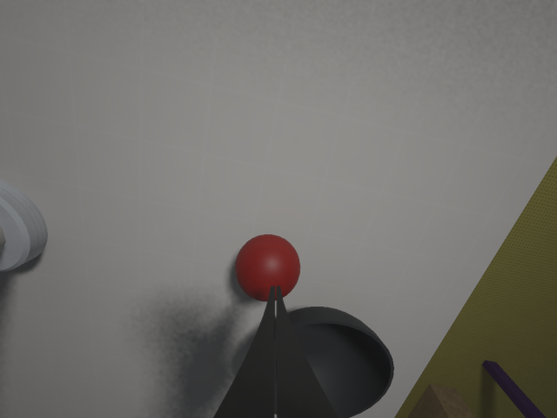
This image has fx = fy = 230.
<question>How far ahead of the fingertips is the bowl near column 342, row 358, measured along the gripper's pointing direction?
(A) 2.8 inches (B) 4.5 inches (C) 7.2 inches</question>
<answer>A</answer>
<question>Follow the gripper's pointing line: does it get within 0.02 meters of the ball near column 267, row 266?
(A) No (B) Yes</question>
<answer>B</answer>
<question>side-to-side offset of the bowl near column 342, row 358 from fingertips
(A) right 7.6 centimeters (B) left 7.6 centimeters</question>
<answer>A</answer>
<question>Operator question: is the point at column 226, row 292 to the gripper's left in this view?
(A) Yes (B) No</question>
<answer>A</answer>
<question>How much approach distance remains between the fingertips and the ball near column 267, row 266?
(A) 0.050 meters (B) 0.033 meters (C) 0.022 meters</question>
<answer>B</answer>
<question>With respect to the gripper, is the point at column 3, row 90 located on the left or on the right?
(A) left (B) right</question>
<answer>A</answer>
